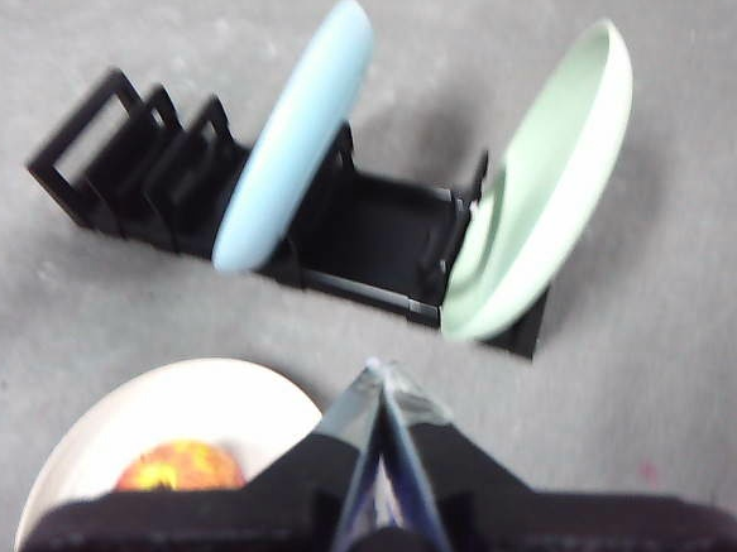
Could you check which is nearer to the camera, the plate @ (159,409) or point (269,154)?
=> Point (269,154) is in front.
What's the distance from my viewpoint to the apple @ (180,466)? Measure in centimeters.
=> Its depth is about 31.5cm.
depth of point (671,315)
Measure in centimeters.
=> I'd say 39.1cm.
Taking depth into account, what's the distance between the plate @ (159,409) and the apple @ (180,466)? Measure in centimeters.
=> roughly 9.1cm
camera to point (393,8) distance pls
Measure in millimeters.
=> About 617mm.
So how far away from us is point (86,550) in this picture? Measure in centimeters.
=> Looks like 5.3cm.
